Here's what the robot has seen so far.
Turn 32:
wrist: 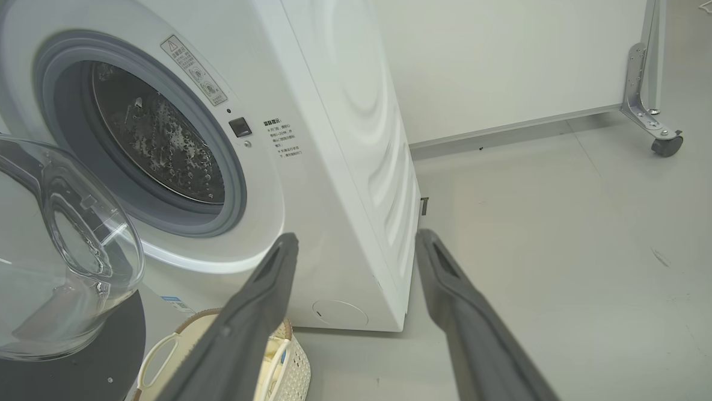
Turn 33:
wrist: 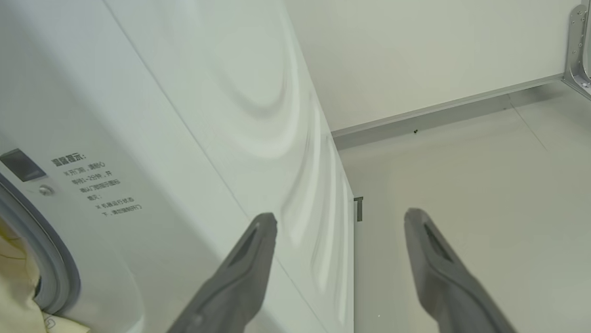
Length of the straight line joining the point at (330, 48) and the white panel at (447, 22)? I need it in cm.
26.3 cm.
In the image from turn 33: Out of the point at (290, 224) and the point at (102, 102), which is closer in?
The point at (102, 102).
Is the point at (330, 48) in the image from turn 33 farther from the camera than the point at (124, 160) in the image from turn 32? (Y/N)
Y.
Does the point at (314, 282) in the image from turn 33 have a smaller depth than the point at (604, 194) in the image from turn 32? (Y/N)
Y.
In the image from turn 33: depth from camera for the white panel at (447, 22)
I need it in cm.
68.3 cm.
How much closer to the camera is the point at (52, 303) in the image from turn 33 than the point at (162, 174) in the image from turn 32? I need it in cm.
21.5 cm.
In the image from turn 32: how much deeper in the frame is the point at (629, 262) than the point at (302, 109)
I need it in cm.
22.0 cm.
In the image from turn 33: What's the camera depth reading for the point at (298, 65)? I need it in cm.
52.4 cm.
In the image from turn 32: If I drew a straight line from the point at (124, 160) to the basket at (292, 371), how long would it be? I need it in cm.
47.8 cm.
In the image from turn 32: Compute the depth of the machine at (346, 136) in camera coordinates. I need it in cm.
39.9 cm.
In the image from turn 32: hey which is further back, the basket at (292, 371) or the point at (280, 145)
The basket at (292, 371).
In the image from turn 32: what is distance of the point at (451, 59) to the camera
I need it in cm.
80.3 cm.
